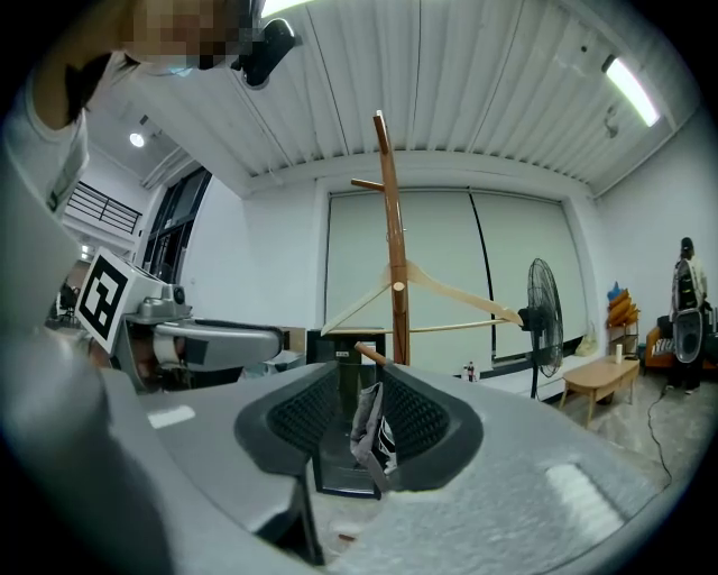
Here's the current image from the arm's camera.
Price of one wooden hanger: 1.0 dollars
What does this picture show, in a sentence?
It shows a gripper's wide-angle view of a wooden coat stand holding a hanger in a white-walled room.
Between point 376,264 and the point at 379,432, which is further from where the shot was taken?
I think point 376,264.
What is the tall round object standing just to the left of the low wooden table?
It is a black standing fan.
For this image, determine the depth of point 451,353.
It's roughly 1.43 m from the lens.
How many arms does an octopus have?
An octopus has eight arms.
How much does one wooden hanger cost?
1.0 dollars
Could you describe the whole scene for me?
This is a fisheye view of an indoor room with white walls, a ribbed white ceiling and bright strip lights. A wooden stand with a hanger on it rises in the middle, behind a pair of dark gripper jaws. Furniture and a person are on the right, while another person with a blurred face leans in at the upper left.
